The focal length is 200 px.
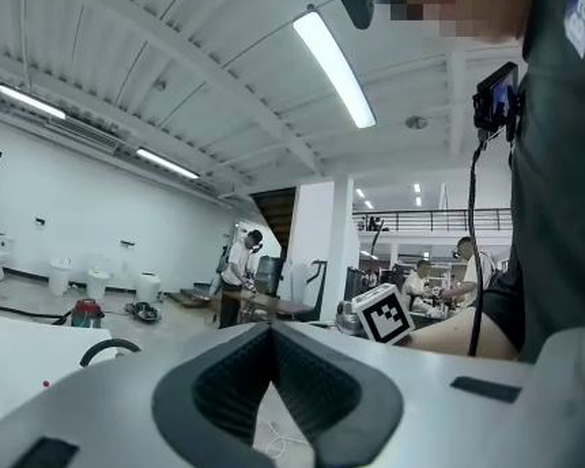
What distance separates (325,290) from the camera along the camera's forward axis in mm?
2924

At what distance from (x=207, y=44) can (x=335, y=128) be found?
1702 mm

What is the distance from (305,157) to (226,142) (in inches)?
51.69

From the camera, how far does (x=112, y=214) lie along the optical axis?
332.7cm

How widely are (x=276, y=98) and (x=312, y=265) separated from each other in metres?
2.749

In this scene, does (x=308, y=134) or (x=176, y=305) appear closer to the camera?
(x=308, y=134)

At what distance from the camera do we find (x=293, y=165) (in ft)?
11.670

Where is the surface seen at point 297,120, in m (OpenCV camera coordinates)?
(0.082, -1.437, 2.391)

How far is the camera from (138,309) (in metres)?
2.626

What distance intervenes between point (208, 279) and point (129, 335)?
3.415 metres

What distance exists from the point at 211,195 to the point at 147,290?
8.969 feet

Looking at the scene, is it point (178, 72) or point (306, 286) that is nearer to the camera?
point (178, 72)

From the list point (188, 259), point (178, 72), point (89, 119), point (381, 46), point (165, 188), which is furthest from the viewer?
point (188, 259)

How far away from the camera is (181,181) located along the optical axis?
14.350 feet

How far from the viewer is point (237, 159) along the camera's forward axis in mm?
3143

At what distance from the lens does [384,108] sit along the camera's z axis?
1973 mm

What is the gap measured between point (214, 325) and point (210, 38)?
390.2 cm

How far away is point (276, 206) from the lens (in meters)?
4.645

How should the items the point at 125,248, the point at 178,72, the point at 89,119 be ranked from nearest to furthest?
the point at 178,72, the point at 89,119, the point at 125,248

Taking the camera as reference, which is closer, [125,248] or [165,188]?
[125,248]

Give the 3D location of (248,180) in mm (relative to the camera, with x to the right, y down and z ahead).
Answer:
(-939, -1157, 4234)

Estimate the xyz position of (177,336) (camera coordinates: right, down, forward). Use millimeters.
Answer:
(-1531, 1430, 2394)

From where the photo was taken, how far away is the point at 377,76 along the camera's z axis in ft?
5.223
